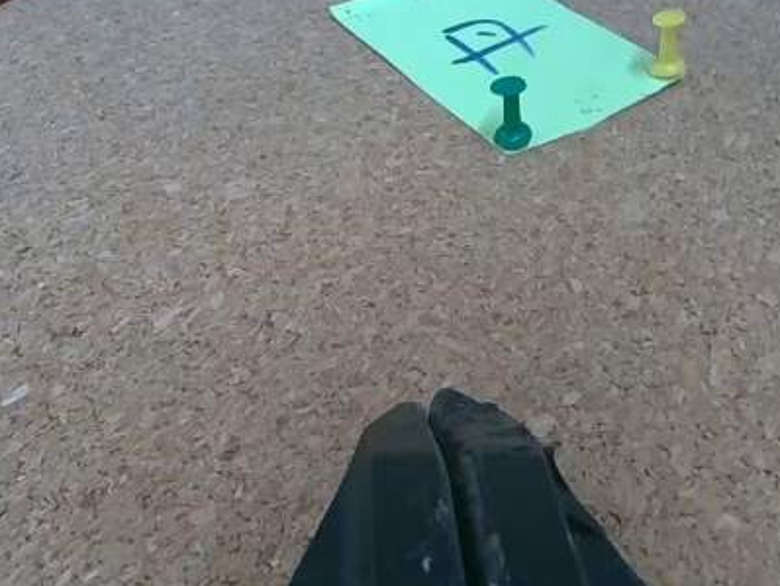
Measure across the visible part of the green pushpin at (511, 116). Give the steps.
Physical span ~ 1.4 cm
Edge pixels: (508, 76), (514, 149)
Apparent span = sqrt((514 - 508)**2 + (149 - 76)**2) = 73 px
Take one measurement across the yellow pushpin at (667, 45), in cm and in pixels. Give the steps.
Physical span ~ 1.4 cm
Edge pixels: (667, 10), (667, 79)
Apparent span = 79 - 10 = 69 px
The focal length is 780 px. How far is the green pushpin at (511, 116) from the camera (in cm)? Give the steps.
Depth = focal length * physical span / apparent span = 780 * 1.4 / 73 = 15.0 cm
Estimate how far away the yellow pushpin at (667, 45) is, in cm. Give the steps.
Depth = focal length * physical span / apparent span = 780 * 1.4 / 69 = 15.8 cm
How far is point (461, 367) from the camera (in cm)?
11.6
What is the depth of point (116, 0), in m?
0.206
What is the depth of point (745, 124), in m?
0.159
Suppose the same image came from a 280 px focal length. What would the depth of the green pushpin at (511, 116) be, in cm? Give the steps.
Depth = focal length * physical span / apparent span = 280 * 1.4 / 73 = 5.4 cm
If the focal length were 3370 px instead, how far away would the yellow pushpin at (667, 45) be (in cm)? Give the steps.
Depth = focal length * physical span / apparent span = 3370 * 1.4 / 69 = 68.4 cm
